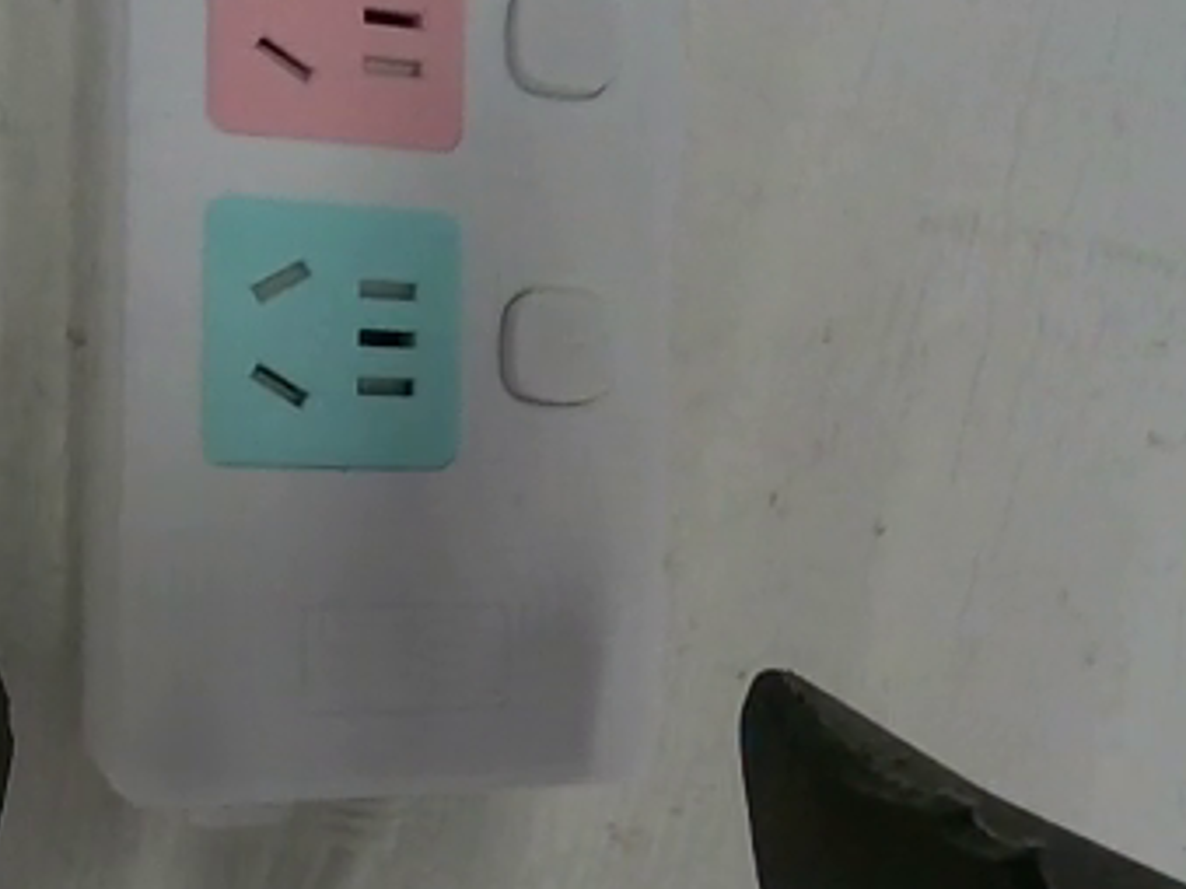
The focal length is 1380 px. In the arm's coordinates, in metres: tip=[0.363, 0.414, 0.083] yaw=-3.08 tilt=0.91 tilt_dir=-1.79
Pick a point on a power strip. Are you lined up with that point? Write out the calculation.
Power strip: at (376, 554)
Going straight down, the gripper lands at: (301, 672)
Offset right in the image ≈ 0.010 m
Offset up in the image ≈ 0.014 m
Image right, in the arm's axes = (cos(yaw), sin(yaw)) = (cos(-3.08), sin(-3.08)) = (-0.998, -0.062)
Image up, in the arm's axes = (-sin(yaw), cos(yaw)) = (0.062, -0.998)
Move = offset right × image right + offset up × image up = 0.010 × (-0.998, -0.062) + 0.014 × (0.062, -0.998) = (-0.009, -0.015) m
Goal = tip + move = (0.363, 0.414) + (-0.009, -0.015) = (0.354, 0.399) m
Length of the move = √((-0.009)² + (-0.015)²) = 0.017 m
Lined up (within 0.02 m)? 0.017 < 0.02, so yes
